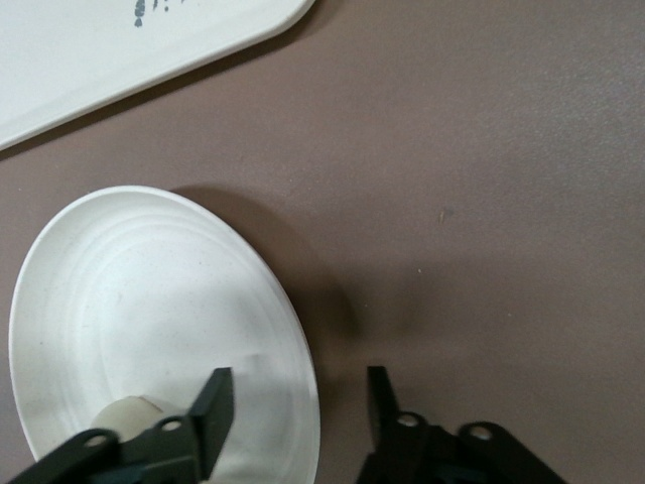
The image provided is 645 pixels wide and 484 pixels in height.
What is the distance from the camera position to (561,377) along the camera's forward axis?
14.5 centimetres

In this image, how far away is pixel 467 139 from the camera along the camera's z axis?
15.2cm

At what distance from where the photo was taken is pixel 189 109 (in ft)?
0.650

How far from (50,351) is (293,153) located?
0.630 feet

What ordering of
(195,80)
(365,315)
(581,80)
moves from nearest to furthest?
(581,80) → (365,315) → (195,80)

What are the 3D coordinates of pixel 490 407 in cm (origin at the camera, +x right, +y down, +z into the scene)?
(6.6, 6.6, 15.6)

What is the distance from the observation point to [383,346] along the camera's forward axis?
0.558 feet

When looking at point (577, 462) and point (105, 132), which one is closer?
point (577, 462)

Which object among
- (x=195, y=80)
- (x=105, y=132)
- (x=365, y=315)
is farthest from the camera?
(x=105, y=132)

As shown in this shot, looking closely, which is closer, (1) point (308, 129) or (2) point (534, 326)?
(2) point (534, 326)

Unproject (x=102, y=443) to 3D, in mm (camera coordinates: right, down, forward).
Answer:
(-60, 54, 104)

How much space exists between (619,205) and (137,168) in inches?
8.78

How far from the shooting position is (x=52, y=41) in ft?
0.744

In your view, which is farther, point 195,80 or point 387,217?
point 195,80

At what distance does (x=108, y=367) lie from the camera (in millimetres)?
228

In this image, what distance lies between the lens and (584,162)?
13.8cm

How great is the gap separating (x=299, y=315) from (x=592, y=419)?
0.122 meters

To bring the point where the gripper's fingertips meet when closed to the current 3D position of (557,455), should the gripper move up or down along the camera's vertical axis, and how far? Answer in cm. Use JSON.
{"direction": "down", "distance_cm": 2.1}

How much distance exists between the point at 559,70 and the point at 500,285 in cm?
8.1

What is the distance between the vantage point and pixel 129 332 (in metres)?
0.220

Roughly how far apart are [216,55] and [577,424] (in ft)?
0.712

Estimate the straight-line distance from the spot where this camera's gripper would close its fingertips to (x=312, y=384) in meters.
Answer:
0.007

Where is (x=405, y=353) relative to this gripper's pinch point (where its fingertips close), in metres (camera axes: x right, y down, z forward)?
(0.045, -0.013, 0.003)

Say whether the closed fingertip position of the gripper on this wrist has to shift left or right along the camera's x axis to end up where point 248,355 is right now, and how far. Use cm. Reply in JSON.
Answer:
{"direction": "left", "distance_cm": 2.6}

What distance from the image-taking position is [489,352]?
0.154m

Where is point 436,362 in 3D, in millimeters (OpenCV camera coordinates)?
(47, 50, 162)

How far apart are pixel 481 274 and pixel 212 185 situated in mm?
133
